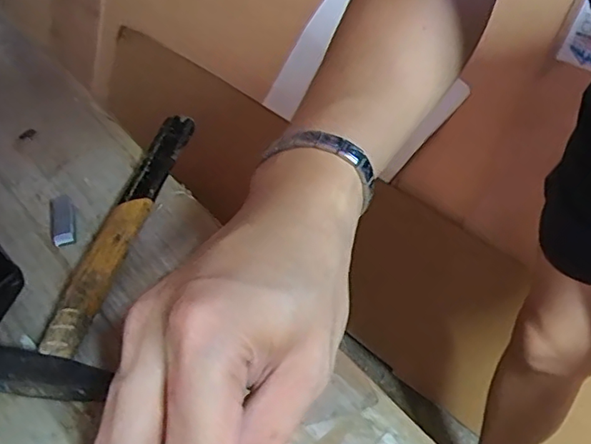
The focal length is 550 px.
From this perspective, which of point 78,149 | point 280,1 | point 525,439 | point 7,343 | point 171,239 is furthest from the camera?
point 280,1

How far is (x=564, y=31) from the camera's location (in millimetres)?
806

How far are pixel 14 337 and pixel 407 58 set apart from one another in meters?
0.24

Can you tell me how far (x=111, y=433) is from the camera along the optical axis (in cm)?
15.9

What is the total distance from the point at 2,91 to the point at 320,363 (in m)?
0.38

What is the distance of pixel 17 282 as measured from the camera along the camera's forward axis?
0.28 metres

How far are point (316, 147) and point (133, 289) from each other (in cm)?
13.3

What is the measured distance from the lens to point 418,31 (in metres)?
0.29

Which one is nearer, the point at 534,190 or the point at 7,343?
the point at 7,343

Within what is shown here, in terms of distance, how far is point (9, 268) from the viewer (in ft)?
0.91

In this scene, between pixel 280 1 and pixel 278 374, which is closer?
pixel 278 374

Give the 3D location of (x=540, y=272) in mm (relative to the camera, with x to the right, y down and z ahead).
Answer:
(277, 57, 622)

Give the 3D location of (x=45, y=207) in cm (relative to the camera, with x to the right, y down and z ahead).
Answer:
(-15.4, -0.9, 34.1)

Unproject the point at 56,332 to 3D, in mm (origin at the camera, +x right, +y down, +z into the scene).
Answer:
(-114, 53, 264)

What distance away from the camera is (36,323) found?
0.28 m

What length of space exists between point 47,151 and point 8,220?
5.7cm

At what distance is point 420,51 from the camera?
0.29 m

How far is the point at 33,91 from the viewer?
438 mm

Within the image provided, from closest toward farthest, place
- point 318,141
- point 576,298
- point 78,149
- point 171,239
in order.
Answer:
point 318,141
point 171,239
point 78,149
point 576,298

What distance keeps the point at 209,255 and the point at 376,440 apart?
12.7cm

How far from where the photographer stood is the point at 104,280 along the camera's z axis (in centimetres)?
28.6

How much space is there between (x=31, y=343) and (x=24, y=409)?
0.113 ft
